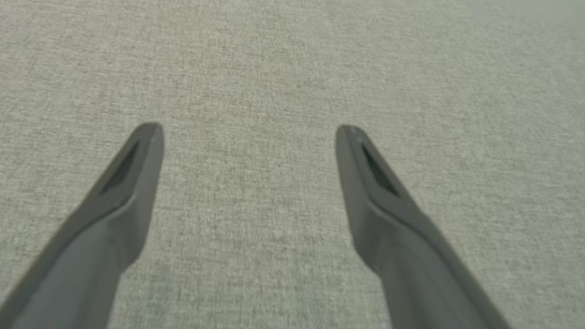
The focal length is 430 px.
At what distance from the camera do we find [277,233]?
16.0 cm

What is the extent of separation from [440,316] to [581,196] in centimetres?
18.5

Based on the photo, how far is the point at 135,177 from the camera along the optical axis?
0.08m

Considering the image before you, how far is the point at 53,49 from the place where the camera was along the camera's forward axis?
0.19 meters

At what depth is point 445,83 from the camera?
0.25 m

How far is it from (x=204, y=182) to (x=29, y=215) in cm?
6.2

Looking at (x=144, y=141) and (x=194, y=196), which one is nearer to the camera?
(x=144, y=141)

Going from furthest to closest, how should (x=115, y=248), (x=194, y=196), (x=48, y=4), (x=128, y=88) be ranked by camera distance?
1. (x=48, y=4)
2. (x=128, y=88)
3. (x=194, y=196)
4. (x=115, y=248)

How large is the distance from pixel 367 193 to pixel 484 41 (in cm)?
25.3

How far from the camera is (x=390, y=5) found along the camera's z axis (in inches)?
11.92

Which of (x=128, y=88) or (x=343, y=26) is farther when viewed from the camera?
(x=343, y=26)

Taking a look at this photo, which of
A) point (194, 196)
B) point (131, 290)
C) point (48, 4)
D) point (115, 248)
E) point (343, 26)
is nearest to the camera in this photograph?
point (115, 248)

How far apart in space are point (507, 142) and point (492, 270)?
79mm

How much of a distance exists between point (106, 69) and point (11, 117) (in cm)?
4.7

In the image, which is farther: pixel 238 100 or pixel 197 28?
pixel 197 28

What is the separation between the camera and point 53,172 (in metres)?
0.15

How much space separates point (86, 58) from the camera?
0.19 metres

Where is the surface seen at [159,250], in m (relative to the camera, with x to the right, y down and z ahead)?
(-0.045, 0.029, 0.144)

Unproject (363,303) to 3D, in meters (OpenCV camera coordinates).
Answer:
(0.023, 0.046, 0.154)

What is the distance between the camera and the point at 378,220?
0.270ft

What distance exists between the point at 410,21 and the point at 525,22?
0.11 metres

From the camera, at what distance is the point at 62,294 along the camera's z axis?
63mm

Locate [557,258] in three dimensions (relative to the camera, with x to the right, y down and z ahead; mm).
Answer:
(105, 37, 189)
